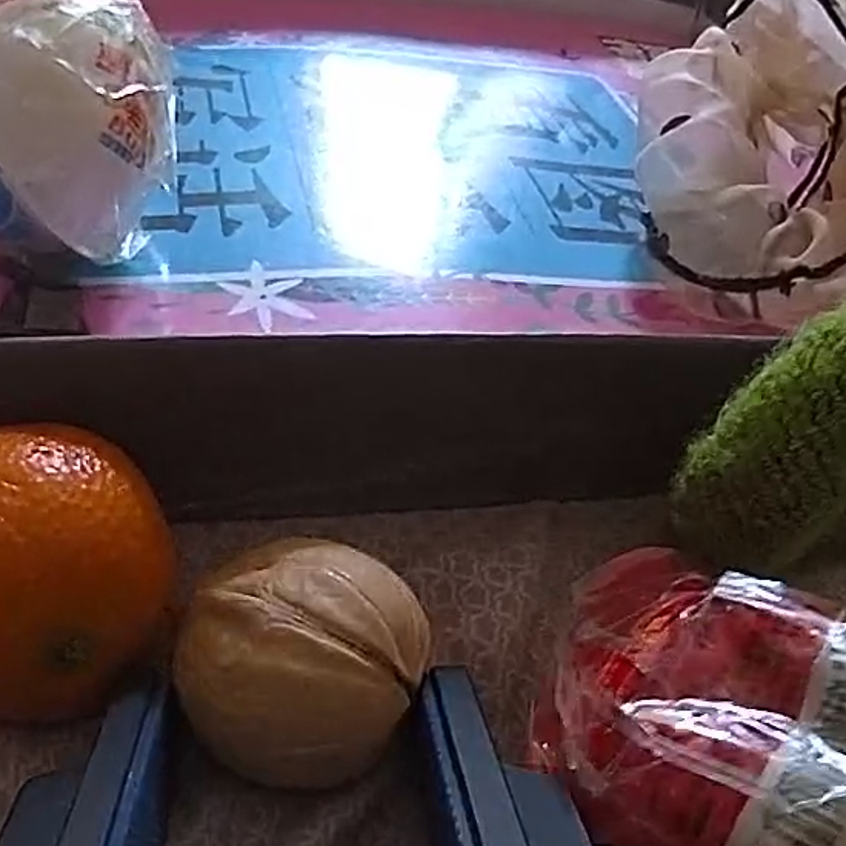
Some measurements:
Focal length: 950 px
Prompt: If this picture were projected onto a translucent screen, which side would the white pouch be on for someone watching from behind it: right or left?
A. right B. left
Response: B

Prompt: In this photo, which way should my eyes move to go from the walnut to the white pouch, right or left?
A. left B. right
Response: B

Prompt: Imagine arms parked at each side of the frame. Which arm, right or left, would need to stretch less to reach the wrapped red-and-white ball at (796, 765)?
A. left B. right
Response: B

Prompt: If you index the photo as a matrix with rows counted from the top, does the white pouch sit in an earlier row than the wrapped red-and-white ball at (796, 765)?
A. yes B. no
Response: A

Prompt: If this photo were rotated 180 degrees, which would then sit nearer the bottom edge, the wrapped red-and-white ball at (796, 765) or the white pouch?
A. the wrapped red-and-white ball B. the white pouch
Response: B

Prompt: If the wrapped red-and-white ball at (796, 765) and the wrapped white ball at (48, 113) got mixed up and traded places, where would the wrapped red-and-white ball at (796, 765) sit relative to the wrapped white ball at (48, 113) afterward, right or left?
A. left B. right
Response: A

